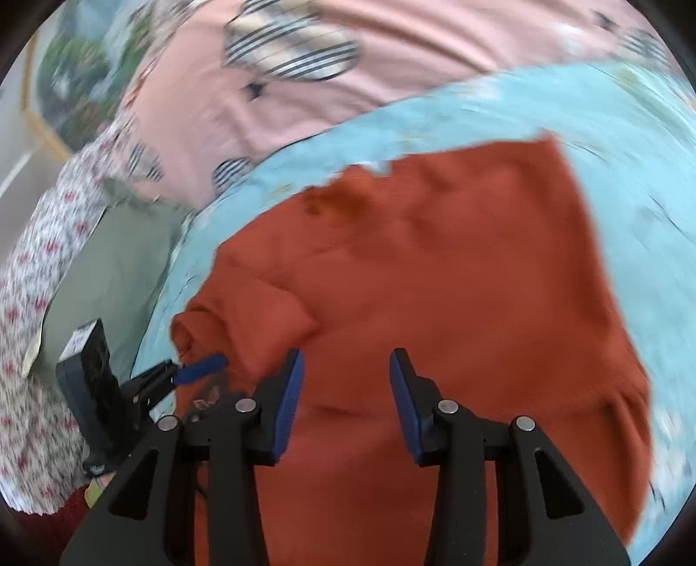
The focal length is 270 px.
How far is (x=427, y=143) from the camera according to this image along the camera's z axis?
26.6 centimetres

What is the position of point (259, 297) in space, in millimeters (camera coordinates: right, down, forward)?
(-88, 9, 260)

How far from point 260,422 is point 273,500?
0.526ft

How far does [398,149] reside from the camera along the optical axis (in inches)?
11.44

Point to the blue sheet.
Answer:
[566,105]

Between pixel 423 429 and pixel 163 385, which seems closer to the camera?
pixel 423 429

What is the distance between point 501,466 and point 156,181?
775 millimetres

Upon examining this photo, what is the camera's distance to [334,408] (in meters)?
0.186

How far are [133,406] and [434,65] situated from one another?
511mm

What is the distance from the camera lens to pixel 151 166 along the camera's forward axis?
1.544 ft

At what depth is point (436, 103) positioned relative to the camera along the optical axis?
26.7 cm

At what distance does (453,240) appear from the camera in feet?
0.612

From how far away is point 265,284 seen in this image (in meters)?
0.267

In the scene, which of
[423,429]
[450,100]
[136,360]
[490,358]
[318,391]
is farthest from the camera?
[136,360]

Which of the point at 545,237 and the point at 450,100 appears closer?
the point at 545,237

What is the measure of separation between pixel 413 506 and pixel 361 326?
0.457 feet

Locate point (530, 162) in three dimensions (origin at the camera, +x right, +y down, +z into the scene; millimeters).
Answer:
(140, -96, 154)

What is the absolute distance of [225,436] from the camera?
0.062m
